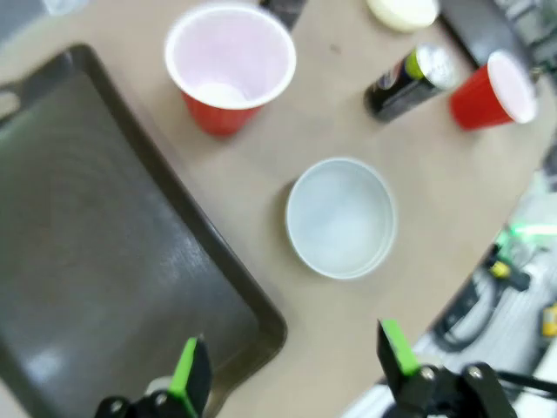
Answer this for the image: the spot at pixel (200,387) closer to the camera than the spot at pixel (117,246)?
yes
What is the depth value of the spot at pixel (57,16), in inches? Number only.
9.8
Camera-to-spot at pixel (163,136) range, in inches? Number only.
11.3
What's the as-the-crow-flies distance from the cup at (228,73) to the bowl at (341,219), in inches? Number only.
7.6
quick q: the cup at (228,73) under 30 inches from the cam?
yes
